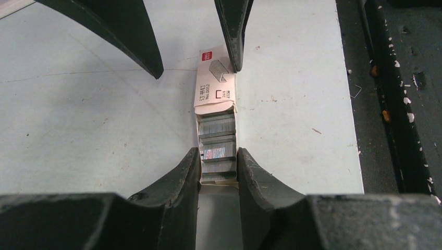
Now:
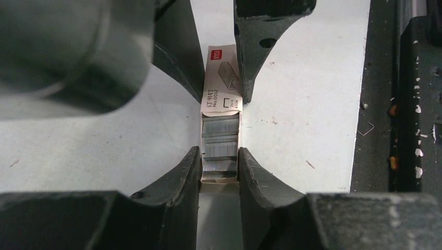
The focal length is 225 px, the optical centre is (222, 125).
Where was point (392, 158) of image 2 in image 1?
[384, 112]
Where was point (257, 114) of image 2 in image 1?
[256, 96]
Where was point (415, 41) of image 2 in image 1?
[379, 7]
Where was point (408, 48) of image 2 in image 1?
[374, 14]
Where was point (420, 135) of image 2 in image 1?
[404, 85]
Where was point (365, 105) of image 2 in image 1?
[349, 71]
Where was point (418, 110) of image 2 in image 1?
[397, 65]
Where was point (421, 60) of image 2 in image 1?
[389, 22]
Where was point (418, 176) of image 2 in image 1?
[411, 120]
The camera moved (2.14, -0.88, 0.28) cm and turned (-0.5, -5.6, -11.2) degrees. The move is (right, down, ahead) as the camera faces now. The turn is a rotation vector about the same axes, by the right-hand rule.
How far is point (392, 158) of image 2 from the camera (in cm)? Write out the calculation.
Match in image 1: (384, 112)
Lens distortion: small
Corrected for the turn = (384, 112) rotated by (0.5, 5.6, 11.2) degrees = (419, 145)
Shift in x = 419 - 392 = 27 px
Pixels from centre = 419 - 222 = 197 px
Depth = (focal length * move right - pixels from centre * move ahead) / shift = (225 * 2.14 - 197 * 0.28) / 27 = (481.5 - 55.16) / 27 = 426.34 / 27 = 15.8 cm
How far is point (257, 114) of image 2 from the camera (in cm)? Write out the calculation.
Match in image 1: (256, 96)
Lens distortion: small
Corrected for the turn = (256, 96) rotated by (0.5, 5.6, 11.2) degrees = (284, 103)
Shift in x = 284 - 257 = 27 px
Pixels from centre = 284 - 222 = 62 px
Depth = (focal length * move right - pixels from centre * move ahead) / shift = (225 * 2.14 - 62 * 0.28) / 27 = (481.5 - 17.36) / 27 = 464.14 / 27 = 17.2 cm
